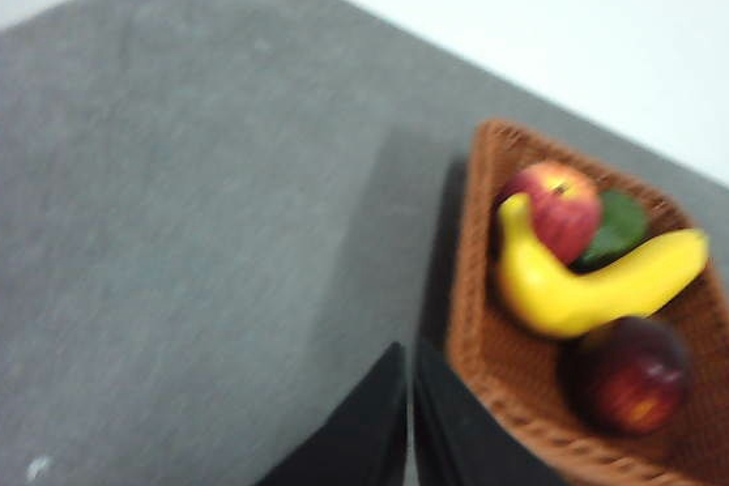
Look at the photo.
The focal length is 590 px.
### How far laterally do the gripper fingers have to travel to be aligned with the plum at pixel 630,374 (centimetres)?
11.3 right

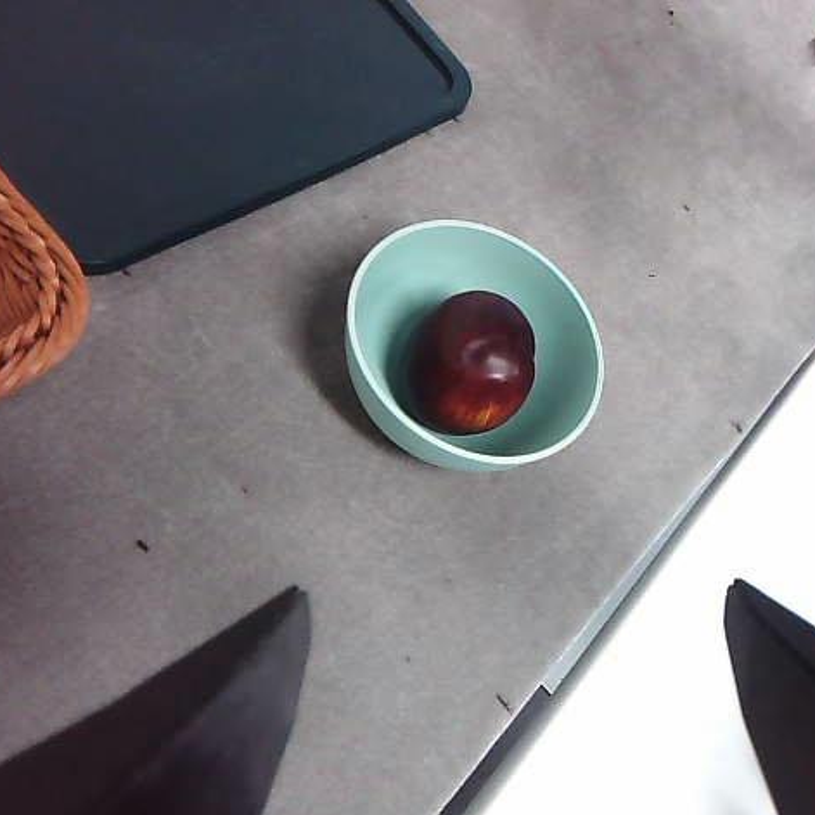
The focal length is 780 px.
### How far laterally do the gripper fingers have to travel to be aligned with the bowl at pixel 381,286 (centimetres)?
6.5 left

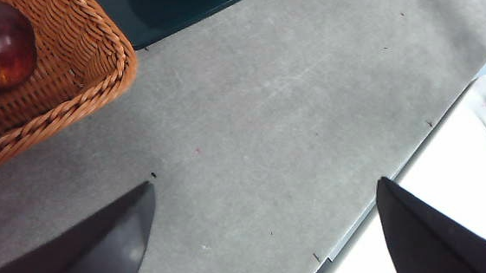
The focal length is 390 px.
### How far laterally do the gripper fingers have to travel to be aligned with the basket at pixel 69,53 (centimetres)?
16.5 left

